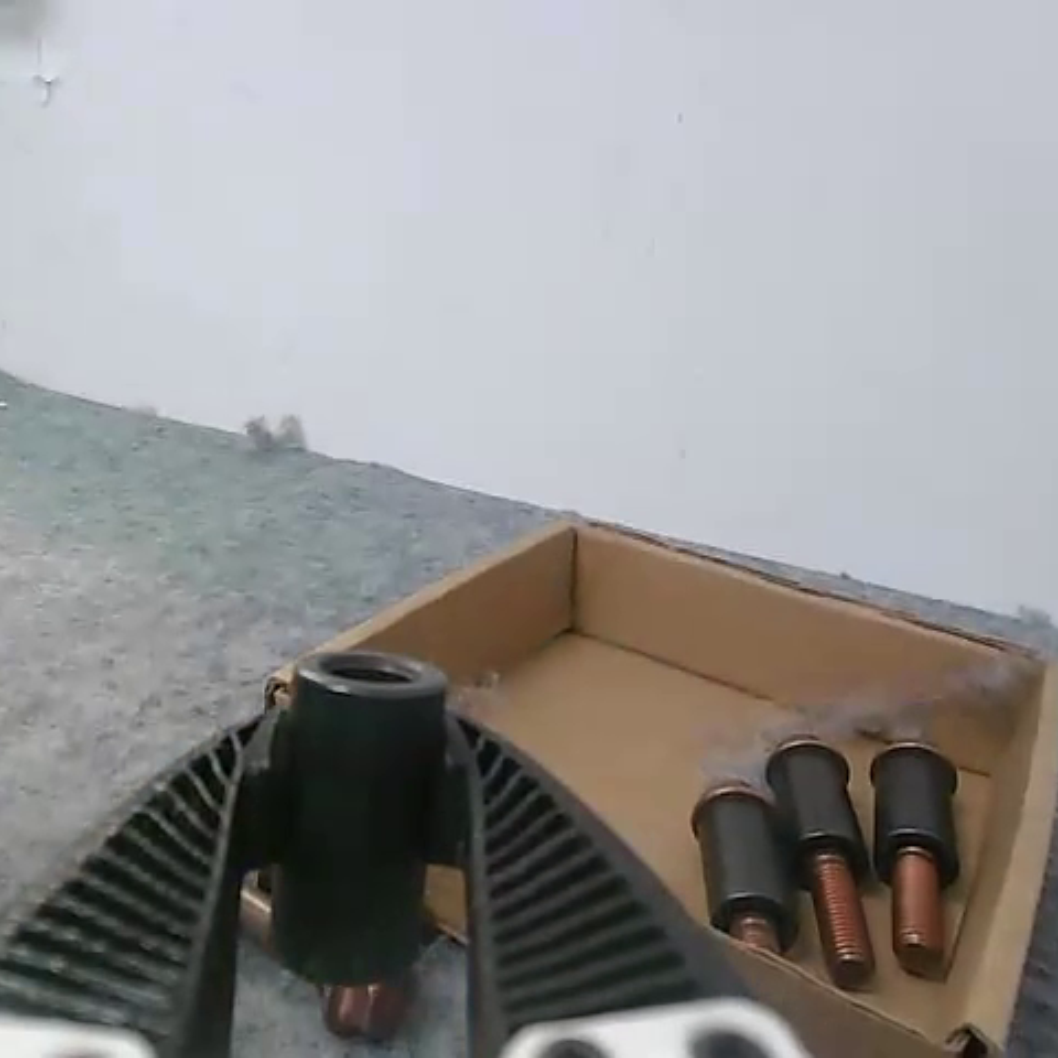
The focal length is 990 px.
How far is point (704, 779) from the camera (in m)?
0.279
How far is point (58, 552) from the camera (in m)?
0.401
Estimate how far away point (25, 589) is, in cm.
37.0
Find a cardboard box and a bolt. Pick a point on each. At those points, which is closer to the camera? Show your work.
Cardboard box: pixel (631, 655), depth ≈ 34.2 cm
Bolt: pixel (807, 772), depth ≈ 25.6 cm
Compare the depths: 25.6 < 34.2
Closer to the camera: bolt
